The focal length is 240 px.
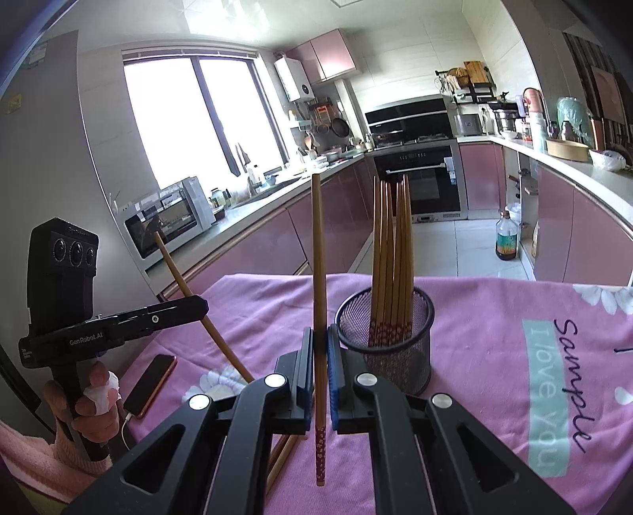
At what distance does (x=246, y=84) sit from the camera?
5.659 feet

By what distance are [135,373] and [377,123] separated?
2.791m

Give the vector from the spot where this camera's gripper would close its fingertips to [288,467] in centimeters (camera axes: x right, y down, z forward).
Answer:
(-3.1, 15.4, 5.3)

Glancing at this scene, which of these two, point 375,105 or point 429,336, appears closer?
point 429,336

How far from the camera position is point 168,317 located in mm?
142

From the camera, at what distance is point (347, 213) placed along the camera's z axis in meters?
1.757

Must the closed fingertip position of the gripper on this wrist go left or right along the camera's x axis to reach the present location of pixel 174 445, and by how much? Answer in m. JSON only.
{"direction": "left", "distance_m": 0.044}

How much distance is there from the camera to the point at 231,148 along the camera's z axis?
1639mm

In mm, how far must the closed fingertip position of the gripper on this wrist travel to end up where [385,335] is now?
113

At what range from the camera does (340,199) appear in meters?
1.674

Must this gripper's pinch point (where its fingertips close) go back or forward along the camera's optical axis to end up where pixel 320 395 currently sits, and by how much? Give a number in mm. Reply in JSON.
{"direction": "back", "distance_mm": 18}

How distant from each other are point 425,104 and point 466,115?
528 mm

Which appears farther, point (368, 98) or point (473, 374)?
point (368, 98)

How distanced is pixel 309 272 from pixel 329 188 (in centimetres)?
61.9

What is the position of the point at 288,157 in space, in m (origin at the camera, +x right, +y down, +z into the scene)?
(-0.300, -1.168, 2.228)

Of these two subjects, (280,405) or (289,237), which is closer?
(280,405)

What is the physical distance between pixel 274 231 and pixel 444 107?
221.3 centimetres

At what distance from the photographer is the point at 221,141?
5.084ft

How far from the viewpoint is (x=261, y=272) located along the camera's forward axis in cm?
99.6

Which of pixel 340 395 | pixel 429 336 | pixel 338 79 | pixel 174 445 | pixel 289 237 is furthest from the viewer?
pixel 338 79

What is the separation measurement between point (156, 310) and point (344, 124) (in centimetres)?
290.7

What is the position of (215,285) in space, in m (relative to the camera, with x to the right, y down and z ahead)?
(-0.266, 0.028, 0.590)

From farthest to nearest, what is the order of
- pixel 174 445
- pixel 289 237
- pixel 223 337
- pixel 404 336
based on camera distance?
1. pixel 289 237
2. pixel 223 337
3. pixel 404 336
4. pixel 174 445

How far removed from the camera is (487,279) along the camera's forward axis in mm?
293

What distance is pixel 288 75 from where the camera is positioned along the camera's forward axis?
1826 mm

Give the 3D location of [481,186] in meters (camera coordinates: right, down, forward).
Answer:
(1.486, -0.792, 1.737)

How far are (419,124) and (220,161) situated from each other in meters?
1.946
